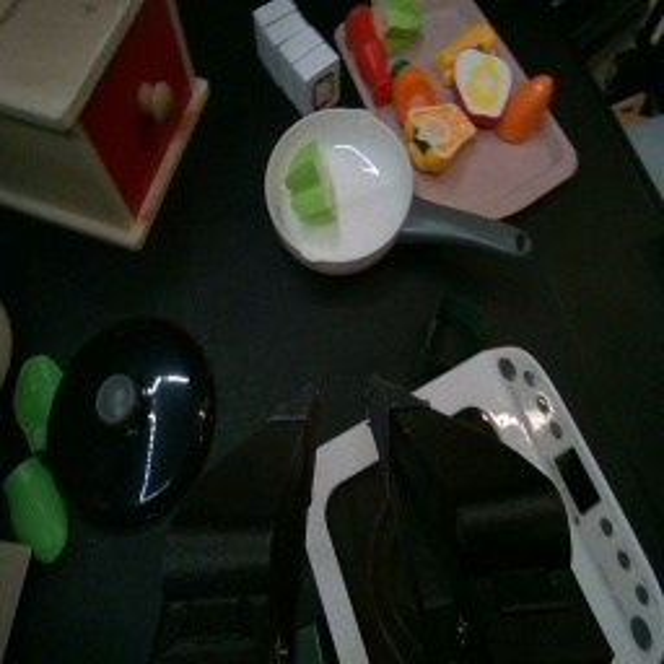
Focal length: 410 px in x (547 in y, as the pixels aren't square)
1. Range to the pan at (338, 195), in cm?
34.5
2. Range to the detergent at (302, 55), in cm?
37.0
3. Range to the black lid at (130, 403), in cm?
26.5
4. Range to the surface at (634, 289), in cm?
33.4
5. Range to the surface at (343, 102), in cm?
39.4
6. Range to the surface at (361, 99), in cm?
39.5
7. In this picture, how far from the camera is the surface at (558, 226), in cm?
35.3
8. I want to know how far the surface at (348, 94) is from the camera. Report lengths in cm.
39.7
